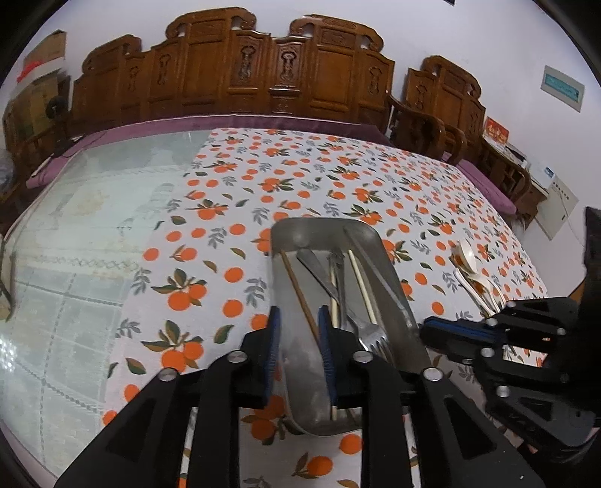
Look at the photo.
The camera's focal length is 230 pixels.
Input: Please tell me the depth of the spot at <491, 303> as seen from the camera. Report lengths in cm.
Output: ~27.5cm.
Input: Depth to the spot at <266, 385>, please. Report lengths in cm.
Output: ~7.3cm.
Input: depth from camera for the spot at <437, 321>
Report lengths in cm.
Output: ~12.8cm.
Input: Please report the distance between the lens and the spot at <163, 298>. Report lengths in cm.
Output: ~21.8cm.
Input: Estimate the camera's range to the spot at <480, 292>. Report lengths in cm.
Output: ~28.6cm.
Input: depth of the spot at <424, 238>
Report lengths in cm.
Output: ~35.1cm.
Input: Could you estimate how far the spot at <210, 216> is from the camera, in cm?
Output: ~31.1cm.
